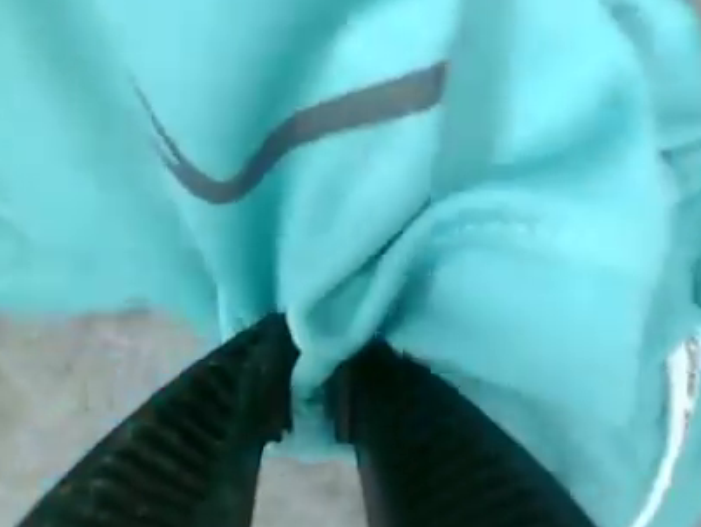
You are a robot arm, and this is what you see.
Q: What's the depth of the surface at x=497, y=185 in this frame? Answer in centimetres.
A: About 12.4 cm.
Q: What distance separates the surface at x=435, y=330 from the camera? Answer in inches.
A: The surface at x=435, y=330 sits about 5.3 in away.
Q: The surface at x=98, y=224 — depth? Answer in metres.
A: The depth is 0.143 m.
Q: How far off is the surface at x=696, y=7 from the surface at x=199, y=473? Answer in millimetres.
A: ~99 mm
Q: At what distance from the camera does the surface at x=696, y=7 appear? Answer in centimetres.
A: Its depth is about 12.0 cm.
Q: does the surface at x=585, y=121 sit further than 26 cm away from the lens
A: No.
